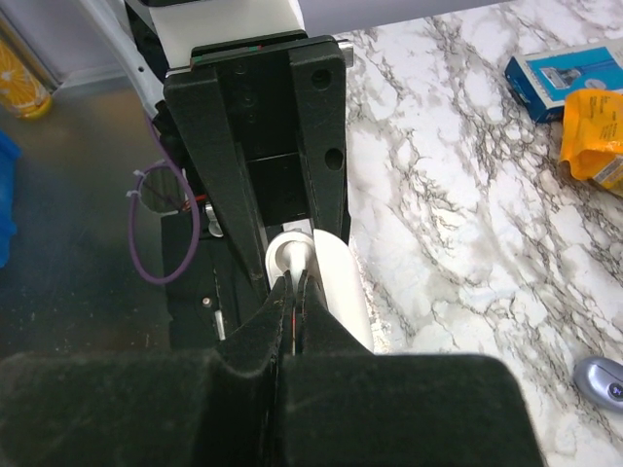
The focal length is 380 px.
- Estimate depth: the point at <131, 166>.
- Somewhere near 55.3 centimeters.
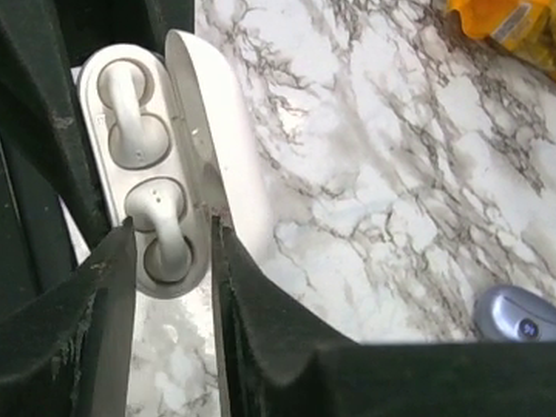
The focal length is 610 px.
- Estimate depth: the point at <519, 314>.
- Somewhere near 46.1 centimeters.
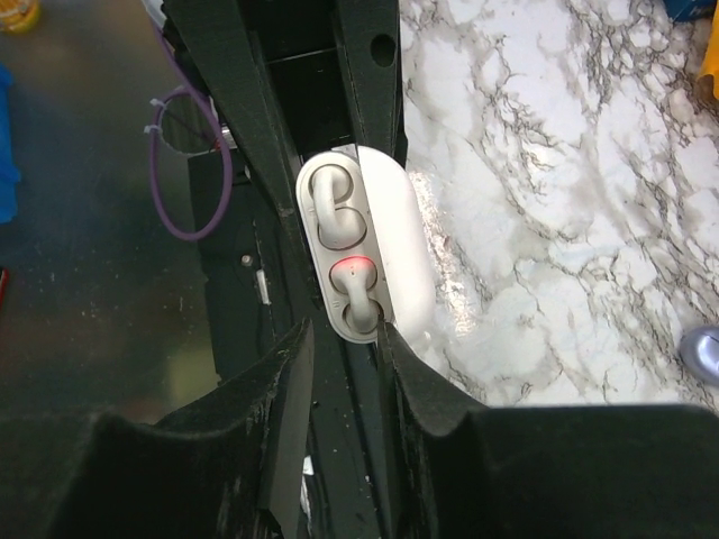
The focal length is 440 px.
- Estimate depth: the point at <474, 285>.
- Somewhere near 42.5 centimeters.
